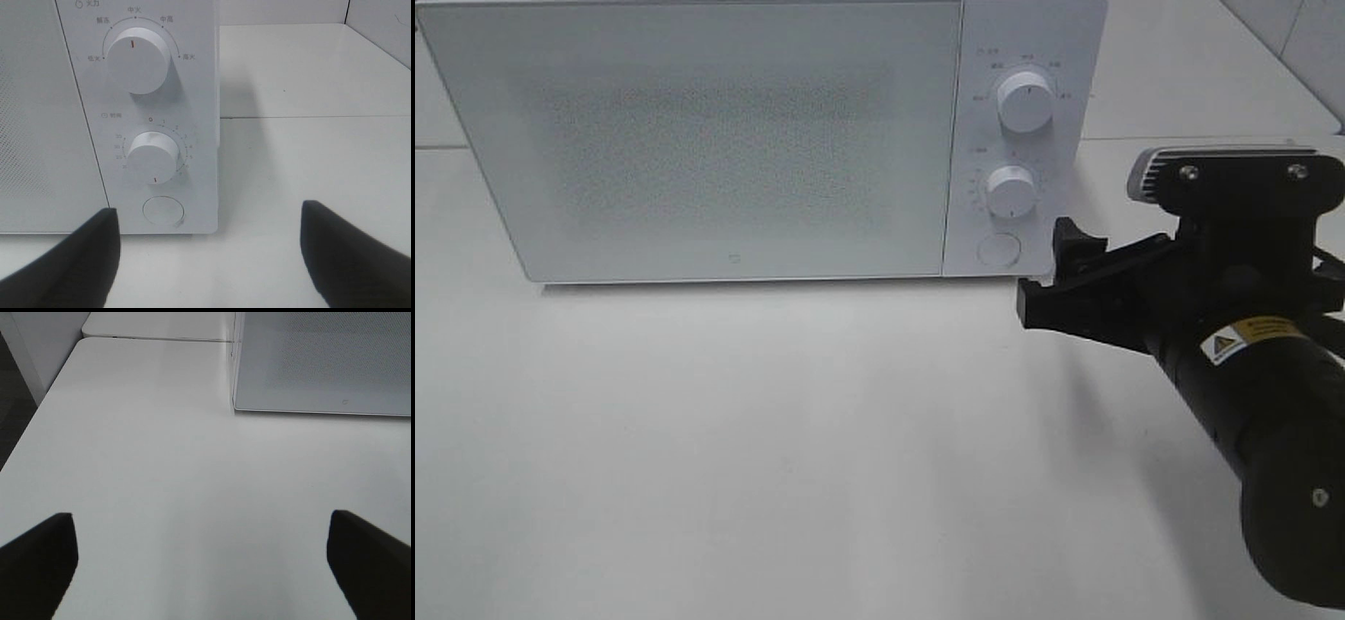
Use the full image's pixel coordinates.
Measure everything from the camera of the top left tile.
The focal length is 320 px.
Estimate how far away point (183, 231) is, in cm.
29.3
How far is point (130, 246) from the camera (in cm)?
30.6
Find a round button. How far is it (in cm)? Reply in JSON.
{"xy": [162, 210], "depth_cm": 27.7}
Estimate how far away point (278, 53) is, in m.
0.774
